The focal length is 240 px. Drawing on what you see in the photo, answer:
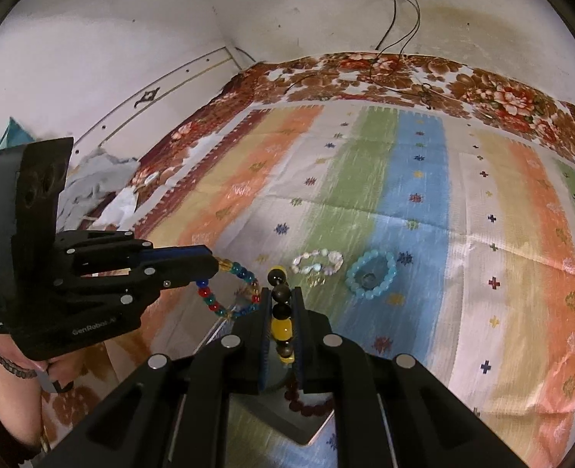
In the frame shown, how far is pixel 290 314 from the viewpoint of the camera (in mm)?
119

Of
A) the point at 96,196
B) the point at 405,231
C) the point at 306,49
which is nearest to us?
the point at 405,231

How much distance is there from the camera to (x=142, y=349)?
27.8cm

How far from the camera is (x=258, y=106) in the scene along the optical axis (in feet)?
2.484

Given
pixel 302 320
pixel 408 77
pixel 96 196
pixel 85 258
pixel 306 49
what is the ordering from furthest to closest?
1. pixel 306 49
2. pixel 408 77
3. pixel 96 196
4. pixel 85 258
5. pixel 302 320

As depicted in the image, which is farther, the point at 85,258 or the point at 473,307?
the point at 473,307

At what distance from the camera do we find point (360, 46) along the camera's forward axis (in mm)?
776

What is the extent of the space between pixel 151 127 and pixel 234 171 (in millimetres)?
624

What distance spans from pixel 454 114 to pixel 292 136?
0.476 metres

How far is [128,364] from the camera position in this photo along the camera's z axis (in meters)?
0.251

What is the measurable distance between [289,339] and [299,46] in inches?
49.59

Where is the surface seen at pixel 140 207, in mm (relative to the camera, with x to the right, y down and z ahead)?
(-374, -69, 516)

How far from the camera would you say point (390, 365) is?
0.216ft

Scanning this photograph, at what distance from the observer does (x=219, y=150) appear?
23.99 inches

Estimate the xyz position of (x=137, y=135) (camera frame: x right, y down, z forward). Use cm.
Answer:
(-61.5, -40.8, 76.9)

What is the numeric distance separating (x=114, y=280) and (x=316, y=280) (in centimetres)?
24.1

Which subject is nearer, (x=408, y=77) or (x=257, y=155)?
(x=257, y=155)

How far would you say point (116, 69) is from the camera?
0.612 m

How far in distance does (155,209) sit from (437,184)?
0.593m

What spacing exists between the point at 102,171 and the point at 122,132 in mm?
237

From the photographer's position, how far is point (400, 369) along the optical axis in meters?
0.061

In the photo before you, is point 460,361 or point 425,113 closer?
point 460,361

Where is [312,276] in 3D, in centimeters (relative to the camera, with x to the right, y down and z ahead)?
(3.3, 5.5, 30.7)
